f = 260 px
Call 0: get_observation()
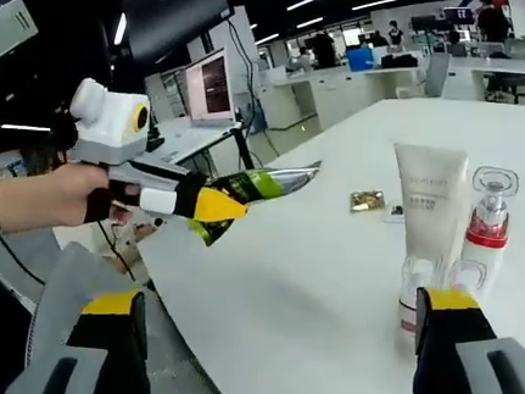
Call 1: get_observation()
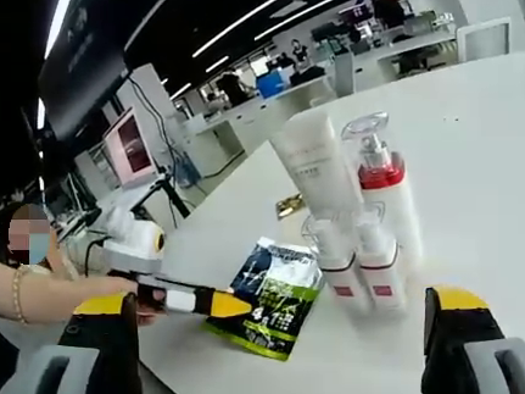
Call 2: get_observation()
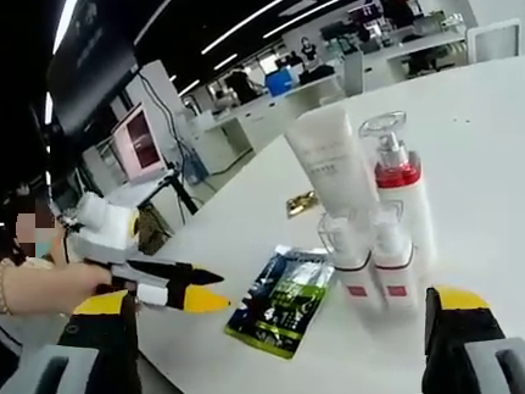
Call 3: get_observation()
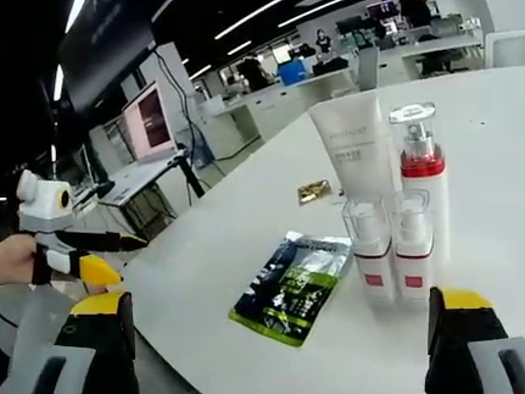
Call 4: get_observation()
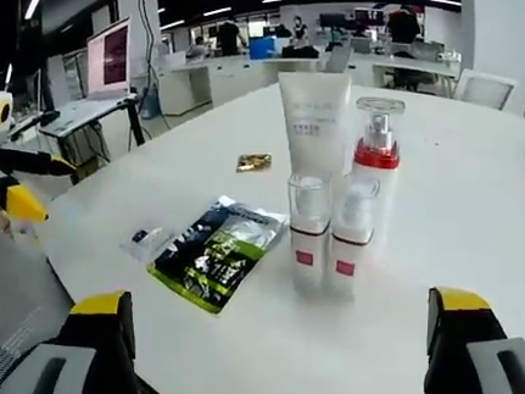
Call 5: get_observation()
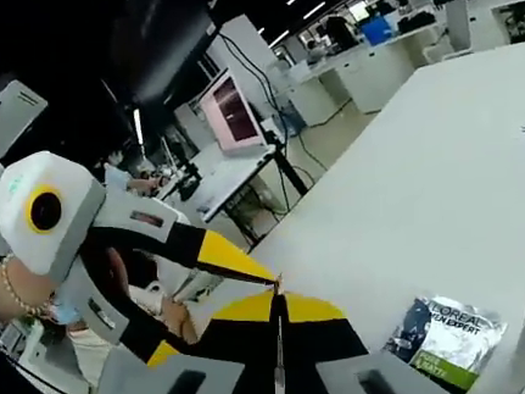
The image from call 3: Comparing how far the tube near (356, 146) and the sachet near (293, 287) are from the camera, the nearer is the tube.
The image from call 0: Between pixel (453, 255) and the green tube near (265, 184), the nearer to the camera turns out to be pixel (453, 255).
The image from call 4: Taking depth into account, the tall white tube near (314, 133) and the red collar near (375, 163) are 55 mm apart.
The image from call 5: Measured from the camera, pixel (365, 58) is 2209 mm away.
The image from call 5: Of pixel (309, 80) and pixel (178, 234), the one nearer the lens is pixel (178, 234).
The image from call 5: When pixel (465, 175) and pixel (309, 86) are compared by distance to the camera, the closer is pixel (465, 175).
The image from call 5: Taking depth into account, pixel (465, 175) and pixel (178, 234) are 417 mm apart.
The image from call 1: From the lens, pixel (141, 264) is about 261 mm away.
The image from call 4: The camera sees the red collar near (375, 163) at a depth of 185 mm.
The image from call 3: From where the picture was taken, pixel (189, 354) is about 267 mm away.
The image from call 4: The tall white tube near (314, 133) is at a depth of 203 mm.
